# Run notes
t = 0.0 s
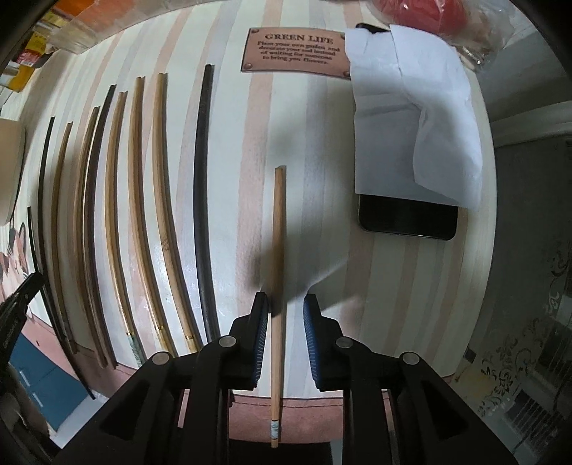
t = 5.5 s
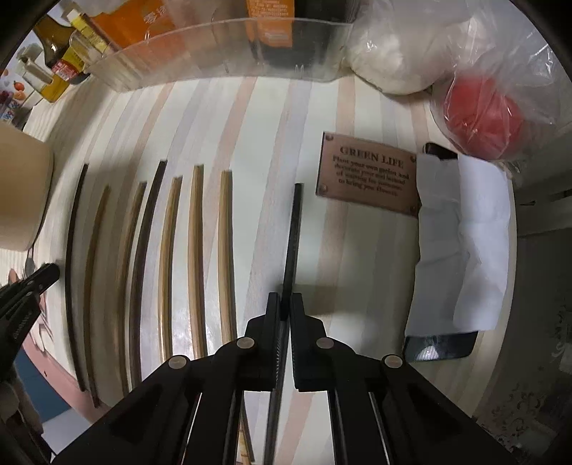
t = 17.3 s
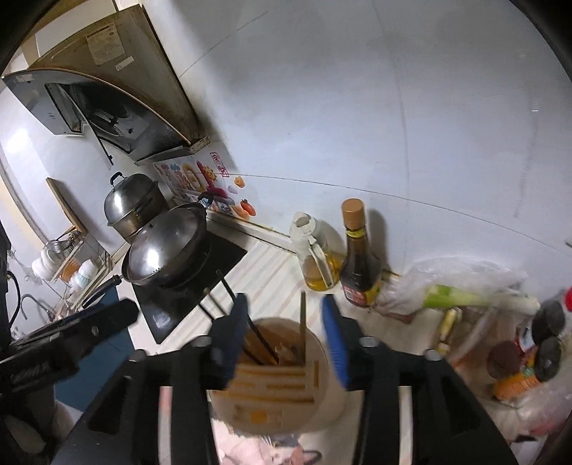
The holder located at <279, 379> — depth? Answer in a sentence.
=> From where the picture was taken, the holder located at <279, 379> is about 20.0 centimetres away.
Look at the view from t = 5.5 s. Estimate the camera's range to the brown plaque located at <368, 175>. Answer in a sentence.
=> The brown plaque located at <368, 175> lies at roughly 13.9 centimetres from the camera.
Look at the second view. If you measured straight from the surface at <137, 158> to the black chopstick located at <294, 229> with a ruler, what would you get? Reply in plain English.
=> Straight-line distance, the surface at <137, 158> to the black chopstick located at <294, 229>: 14.4 centimetres.
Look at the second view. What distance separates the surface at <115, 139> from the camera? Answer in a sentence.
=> The depth of the surface at <115, 139> is 14.9 centimetres.
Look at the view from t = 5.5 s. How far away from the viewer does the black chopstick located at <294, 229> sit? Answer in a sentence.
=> Looking through the camera, the black chopstick located at <294, 229> is about 13.7 centimetres away.
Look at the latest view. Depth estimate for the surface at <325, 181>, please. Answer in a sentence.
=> In camera coordinates, the surface at <325, 181> has a depth of 36.2 centimetres.
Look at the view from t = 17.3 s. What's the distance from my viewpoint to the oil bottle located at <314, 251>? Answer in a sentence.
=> From the lens, the oil bottle located at <314, 251> is about 39.7 centimetres away.
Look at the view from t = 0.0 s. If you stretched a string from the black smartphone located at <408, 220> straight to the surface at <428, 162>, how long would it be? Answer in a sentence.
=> The distance from the black smartphone located at <408, 220> to the surface at <428, 162> is 3.9 centimetres.
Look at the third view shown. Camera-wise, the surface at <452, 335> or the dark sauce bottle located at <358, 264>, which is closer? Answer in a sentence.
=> Comparing the surface at <452, 335> and the dark sauce bottle located at <358, 264>, the smaller distance from the camera belongs to the surface at <452, 335>.
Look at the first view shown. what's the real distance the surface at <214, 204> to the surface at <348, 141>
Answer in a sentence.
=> In the real scene, the surface at <214, 204> and the surface at <348, 141> are separated by 8.2 centimetres, point to point.
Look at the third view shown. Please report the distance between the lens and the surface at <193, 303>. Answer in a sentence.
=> From where the picture was taken, the surface at <193, 303> is about 58.9 centimetres away.
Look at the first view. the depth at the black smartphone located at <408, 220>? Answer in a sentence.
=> Looking through the camera, the black smartphone located at <408, 220> is about 11.7 centimetres away.
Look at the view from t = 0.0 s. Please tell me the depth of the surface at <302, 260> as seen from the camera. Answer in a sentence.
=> From the look of it, the surface at <302, 260> is 12.2 centimetres from the camera.
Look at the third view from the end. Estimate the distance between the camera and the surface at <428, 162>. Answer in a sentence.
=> The surface at <428, 162> lies at roughly 10.8 centimetres from the camera.
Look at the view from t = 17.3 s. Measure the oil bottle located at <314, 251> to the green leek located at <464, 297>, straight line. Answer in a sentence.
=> The segment joining the oil bottle located at <314, 251> and the green leek located at <464, 297> has a length of 27.0 centimetres.
